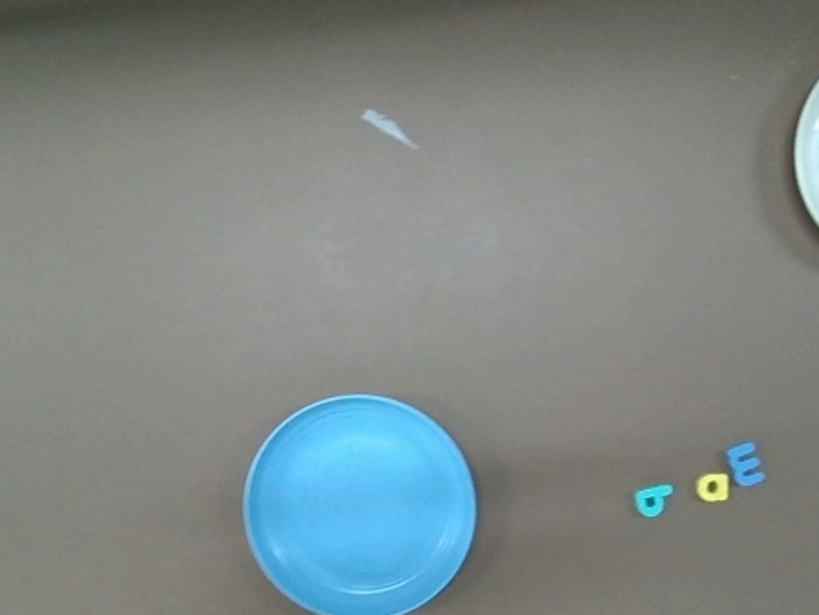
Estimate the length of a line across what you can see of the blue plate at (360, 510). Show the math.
Actual span ≈ 19.9 cm
Opposite edges: (243, 509), (476, 509)
Span in pixels = 476 - 243 = 233 px
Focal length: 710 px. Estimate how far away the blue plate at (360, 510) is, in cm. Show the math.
Distance from the camera = focal length · actual span / span in pixels = 710 · 19.9 / 233 = 60.6 cm
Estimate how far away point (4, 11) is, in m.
0.610
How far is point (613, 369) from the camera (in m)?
0.614
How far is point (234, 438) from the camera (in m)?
0.628
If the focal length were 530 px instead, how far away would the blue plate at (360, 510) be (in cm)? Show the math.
Distance from the camera = focal length · actual span / span in pixels = 530 · 19.9 / 233 = 45.3 cm
